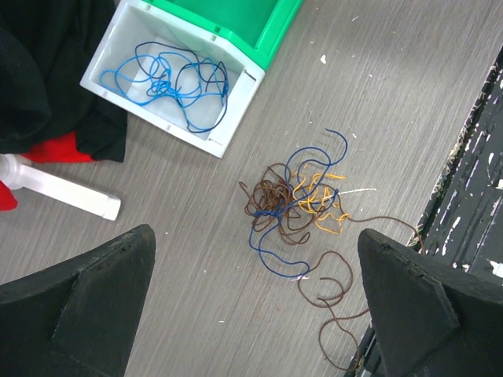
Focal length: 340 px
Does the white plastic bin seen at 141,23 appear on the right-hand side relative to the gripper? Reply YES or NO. NO
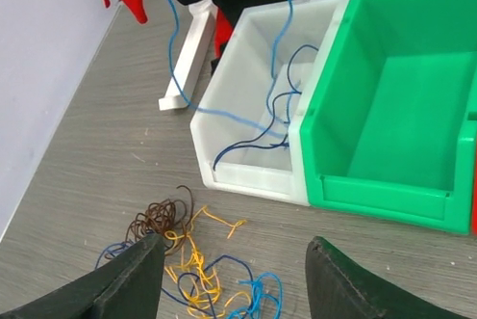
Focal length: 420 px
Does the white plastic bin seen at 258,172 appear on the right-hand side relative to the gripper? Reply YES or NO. YES
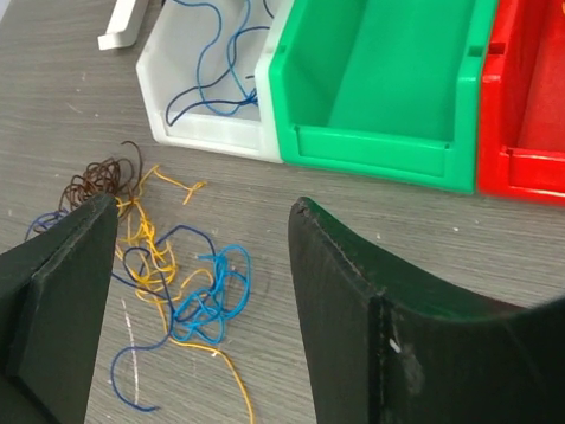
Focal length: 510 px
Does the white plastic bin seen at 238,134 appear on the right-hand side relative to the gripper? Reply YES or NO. YES
